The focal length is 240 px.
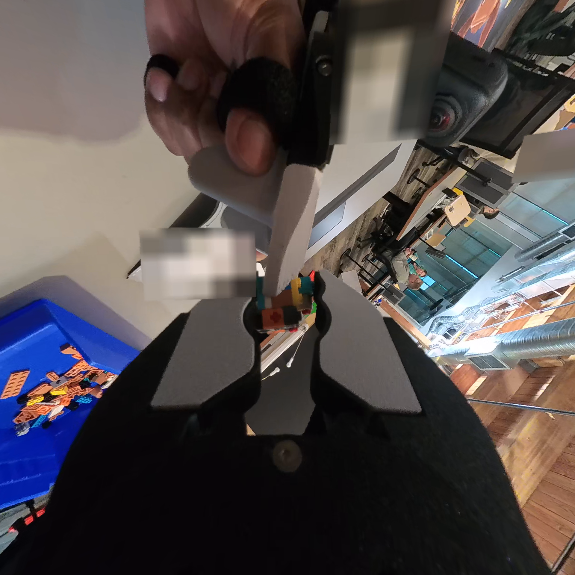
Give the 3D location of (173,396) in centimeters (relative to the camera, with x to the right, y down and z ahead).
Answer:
(-3.0, 2.9, 6.4)

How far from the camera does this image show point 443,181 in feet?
6.819

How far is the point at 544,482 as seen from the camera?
2.536m

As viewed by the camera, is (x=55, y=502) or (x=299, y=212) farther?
(x=299, y=212)

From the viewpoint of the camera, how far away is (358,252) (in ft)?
16.016

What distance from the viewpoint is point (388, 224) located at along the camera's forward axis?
4.070 meters

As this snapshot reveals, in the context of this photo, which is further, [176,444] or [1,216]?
[1,216]

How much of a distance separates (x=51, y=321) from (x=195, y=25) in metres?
0.262

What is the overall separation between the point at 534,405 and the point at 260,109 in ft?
14.240

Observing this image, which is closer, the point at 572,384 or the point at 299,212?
the point at 299,212

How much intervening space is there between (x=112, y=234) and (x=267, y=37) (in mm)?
249

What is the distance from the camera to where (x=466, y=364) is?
4.645m

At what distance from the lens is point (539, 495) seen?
247.7 cm

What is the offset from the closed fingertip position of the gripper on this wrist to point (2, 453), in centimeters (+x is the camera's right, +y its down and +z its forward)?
(-38.6, 23.3, 18.2)

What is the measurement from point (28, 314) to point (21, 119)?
0.546 feet

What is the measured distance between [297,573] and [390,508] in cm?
1.9

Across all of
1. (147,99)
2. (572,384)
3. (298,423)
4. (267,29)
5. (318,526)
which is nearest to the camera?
(318,526)

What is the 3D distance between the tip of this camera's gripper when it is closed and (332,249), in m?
3.546

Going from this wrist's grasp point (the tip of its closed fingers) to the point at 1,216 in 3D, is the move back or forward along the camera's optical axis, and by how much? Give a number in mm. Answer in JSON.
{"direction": "forward", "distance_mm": 46}

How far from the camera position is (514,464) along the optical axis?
8.630 feet

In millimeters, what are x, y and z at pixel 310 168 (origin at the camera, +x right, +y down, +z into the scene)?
(9, -47, 95)

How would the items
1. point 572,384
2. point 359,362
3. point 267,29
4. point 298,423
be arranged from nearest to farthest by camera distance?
1. point 359,362
2. point 267,29
3. point 298,423
4. point 572,384

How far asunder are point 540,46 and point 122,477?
4927 mm

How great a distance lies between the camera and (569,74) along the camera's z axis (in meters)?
2.366

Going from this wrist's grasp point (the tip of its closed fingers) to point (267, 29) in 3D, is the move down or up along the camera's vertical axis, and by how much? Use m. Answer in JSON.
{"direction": "up", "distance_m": 0.095}

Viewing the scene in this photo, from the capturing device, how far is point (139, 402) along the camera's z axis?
6.3 cm

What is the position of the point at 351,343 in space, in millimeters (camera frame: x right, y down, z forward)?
(22, 19, 82)
